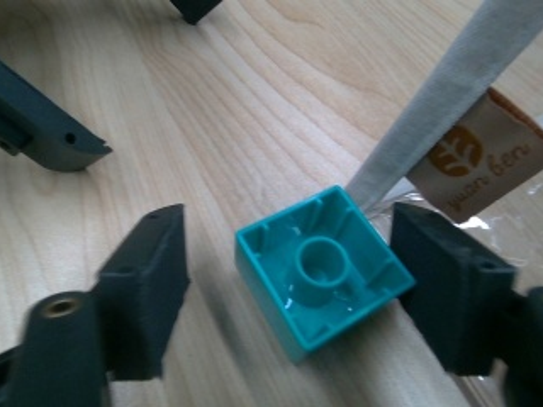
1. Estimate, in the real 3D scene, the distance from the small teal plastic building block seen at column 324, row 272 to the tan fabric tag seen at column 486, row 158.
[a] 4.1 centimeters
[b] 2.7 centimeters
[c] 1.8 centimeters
[a] 4.1 centimeters
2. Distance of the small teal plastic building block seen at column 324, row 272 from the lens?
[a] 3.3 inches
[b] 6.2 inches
[a] 3.3 inches
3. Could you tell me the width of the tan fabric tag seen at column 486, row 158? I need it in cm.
1.7 centimeters
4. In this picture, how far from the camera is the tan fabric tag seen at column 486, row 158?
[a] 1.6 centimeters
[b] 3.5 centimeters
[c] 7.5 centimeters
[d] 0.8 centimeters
[c] 7.5 centimeters
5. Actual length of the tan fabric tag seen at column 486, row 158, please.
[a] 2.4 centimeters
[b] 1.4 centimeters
[a] 2.4 centimeters
